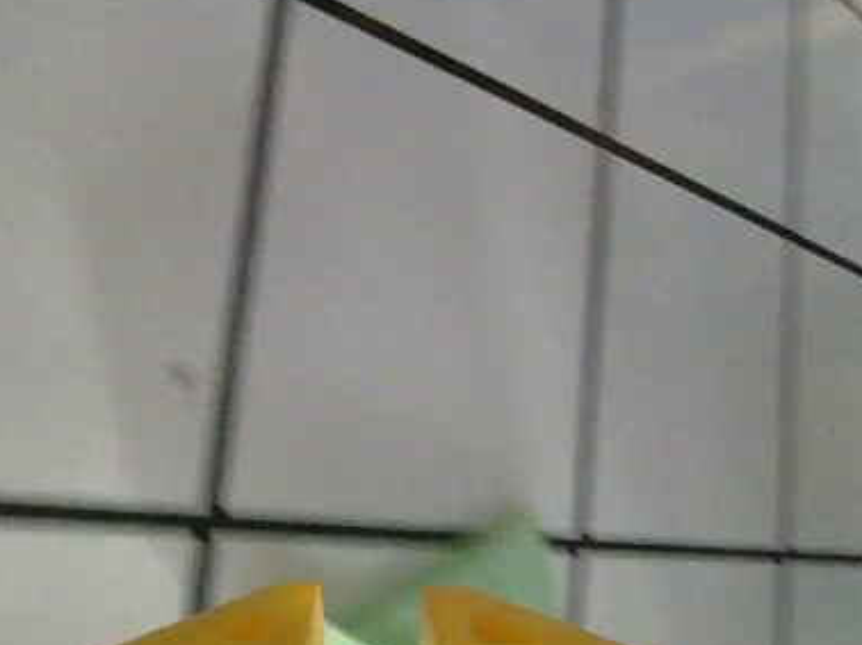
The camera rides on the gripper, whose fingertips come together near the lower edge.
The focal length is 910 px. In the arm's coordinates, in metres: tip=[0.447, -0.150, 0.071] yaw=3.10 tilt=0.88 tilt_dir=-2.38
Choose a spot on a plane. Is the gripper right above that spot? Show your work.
Plane: at (514, 550)
Going straight down, the gripper lands at: (112, 556)
Gap right in the image ≈ 0.091 m
Gap up in the image ≈ -0.007 m
Image right, in the arm's axes = (cos(yaw), sin(yaw)) = (cos(3.10), sin(3.10)) = (-0.999, 0.042)
Image up, in the arm's axes = (-sin(yaw), cos(yaw)) = (-0.042, -0.999)
Move = gap right × image right + gap up × image up = 0.091 × (-0.999, 0.042) + (-0.007) × (-0.042, -0.999) = (-0.091, 0.011) m
Goal = tip + move = (0.447, -0.150) + (-0.091, 0.011) = (0.356, -0.139) m
Distance to move = √((-0.091)² + 0.011²) = 0.092 m
Lined up (within 0.02 m)? 0.092 ≥ 0.02, so no
